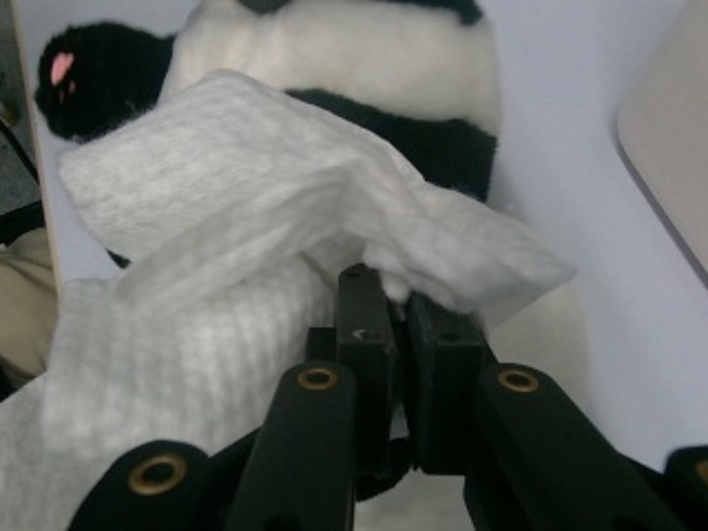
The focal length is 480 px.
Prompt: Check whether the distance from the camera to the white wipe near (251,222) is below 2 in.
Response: No.

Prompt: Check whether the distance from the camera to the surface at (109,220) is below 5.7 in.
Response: Yes.

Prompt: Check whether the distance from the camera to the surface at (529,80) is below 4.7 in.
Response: No.

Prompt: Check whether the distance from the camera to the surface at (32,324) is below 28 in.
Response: Yes.

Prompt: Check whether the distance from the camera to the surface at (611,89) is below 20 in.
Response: Yes.

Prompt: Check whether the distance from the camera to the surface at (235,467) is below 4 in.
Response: Yes.

